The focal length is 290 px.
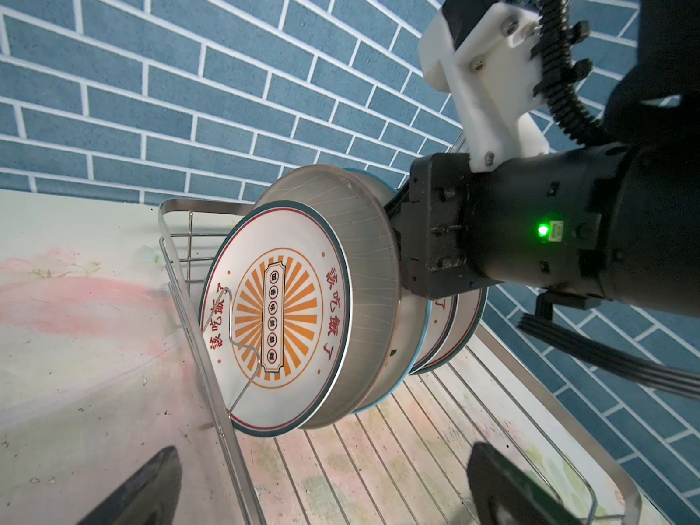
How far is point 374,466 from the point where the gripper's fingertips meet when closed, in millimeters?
243

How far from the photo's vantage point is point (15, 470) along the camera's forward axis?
167mm

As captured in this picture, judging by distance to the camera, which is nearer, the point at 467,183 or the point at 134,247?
the point at 467,183

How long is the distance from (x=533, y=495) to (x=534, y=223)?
8.6 cm

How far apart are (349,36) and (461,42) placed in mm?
400

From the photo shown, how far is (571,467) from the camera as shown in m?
0.396

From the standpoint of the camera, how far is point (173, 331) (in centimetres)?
29.6

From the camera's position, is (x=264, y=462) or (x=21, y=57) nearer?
(x=264, y=462)

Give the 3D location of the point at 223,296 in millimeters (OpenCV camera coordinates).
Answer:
(-129, 33, 285)

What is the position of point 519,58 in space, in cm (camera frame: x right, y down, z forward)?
(7.0, -7.9, 13.8)

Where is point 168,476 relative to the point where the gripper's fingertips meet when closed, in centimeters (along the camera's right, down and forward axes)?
(-4.2, -0.2, -1.5)

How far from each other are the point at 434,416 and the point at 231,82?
1.662 feet

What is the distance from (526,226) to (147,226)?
1.469ft

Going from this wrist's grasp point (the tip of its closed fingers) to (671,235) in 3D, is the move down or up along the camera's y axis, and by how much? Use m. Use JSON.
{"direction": "up", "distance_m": 0.065}

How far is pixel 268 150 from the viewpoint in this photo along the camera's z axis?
20.09 inches

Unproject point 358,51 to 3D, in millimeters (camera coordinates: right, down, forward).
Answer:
(9, -307, 494)

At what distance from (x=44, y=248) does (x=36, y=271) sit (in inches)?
1.42

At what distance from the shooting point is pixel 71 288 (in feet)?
0.916

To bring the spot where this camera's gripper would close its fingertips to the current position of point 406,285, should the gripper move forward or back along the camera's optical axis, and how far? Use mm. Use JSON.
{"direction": "forward", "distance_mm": 76}

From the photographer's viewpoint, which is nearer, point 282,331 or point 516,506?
point 516,506

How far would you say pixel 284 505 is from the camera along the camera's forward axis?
22.6 cm

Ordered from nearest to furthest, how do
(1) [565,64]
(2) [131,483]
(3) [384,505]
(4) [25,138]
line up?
1. (2) [131,483]
2. (1) [565,64]
3. (3) [384,505]
4. (4) [25,138]

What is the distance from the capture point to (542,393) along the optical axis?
0.321 metres

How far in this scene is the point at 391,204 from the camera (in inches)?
7.82

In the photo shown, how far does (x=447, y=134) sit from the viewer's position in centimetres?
71.5

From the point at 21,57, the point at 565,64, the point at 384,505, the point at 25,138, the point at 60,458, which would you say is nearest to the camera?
the point at 565,64

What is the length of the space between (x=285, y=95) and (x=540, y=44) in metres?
0.416
